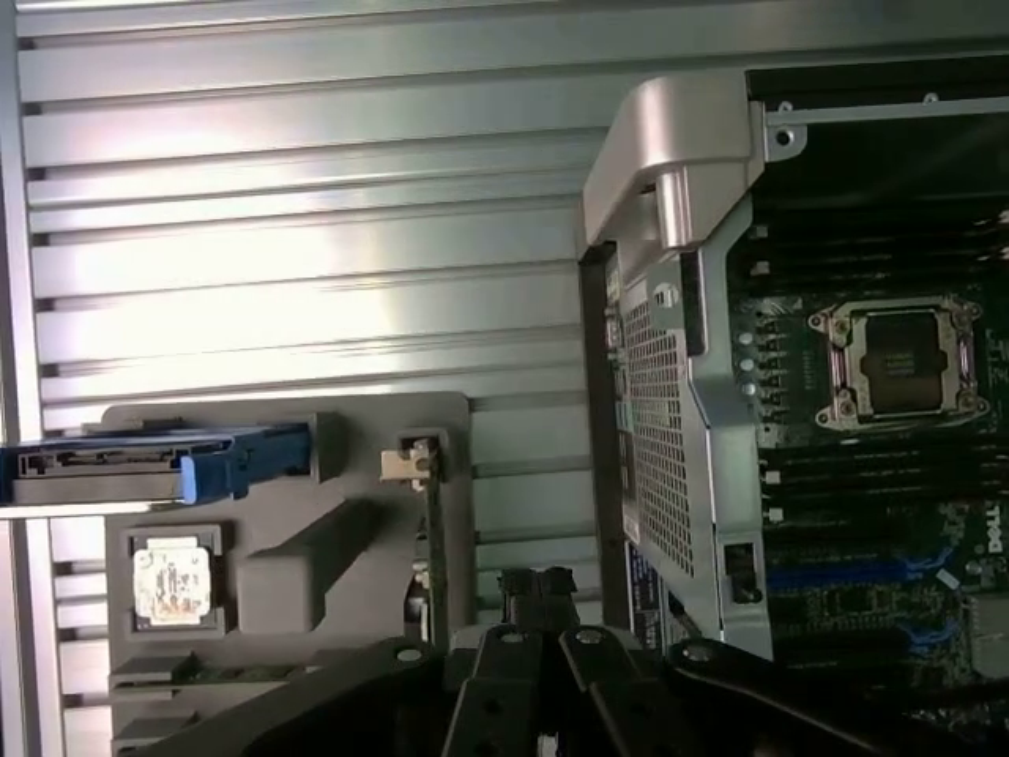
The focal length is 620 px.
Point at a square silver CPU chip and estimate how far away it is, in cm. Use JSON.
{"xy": [174, 582], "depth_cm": 34.5}
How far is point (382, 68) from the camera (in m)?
0.371
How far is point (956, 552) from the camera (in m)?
0.358
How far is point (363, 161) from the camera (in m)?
0.371
